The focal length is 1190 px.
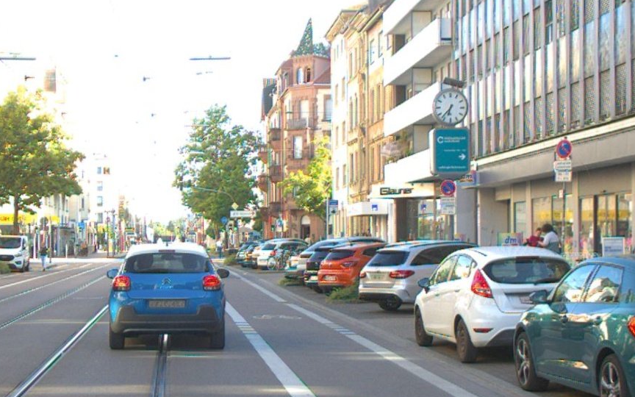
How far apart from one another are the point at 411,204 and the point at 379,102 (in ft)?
28.3

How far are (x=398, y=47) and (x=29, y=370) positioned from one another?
5596cm

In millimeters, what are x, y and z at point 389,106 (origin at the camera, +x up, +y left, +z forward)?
(5117, -4183, 70086)

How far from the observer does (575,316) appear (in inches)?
454

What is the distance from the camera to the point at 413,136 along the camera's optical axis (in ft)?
200

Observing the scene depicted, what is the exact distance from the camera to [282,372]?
13.8 meters

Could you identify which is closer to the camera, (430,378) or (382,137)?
(430,378)

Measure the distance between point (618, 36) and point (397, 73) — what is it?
97.6ft

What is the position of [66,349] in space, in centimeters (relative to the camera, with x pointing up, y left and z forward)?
(-203, 354, 1648)

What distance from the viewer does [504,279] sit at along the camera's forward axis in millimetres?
15388

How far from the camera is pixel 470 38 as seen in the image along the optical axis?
5133 cm

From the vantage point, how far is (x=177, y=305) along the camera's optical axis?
16.3 m

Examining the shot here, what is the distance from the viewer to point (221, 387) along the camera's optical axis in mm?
12318

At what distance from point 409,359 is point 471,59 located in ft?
121

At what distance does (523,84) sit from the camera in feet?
143

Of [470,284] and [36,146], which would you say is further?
[36,146]

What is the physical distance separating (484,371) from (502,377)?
2.30 feet

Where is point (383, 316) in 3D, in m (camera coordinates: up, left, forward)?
(-2.25, -1.31, 23.91)

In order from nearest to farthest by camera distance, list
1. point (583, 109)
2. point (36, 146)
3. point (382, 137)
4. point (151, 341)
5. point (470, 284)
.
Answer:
point (470, 284), point (151, 341), point (583, 109), point (36, 146), point (382, 137)

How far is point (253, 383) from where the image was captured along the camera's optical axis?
12.6m

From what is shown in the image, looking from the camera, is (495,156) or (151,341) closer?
(151,341)

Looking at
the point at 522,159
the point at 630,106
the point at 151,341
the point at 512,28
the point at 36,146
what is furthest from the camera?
the point at 36,146

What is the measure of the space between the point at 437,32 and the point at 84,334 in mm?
37772
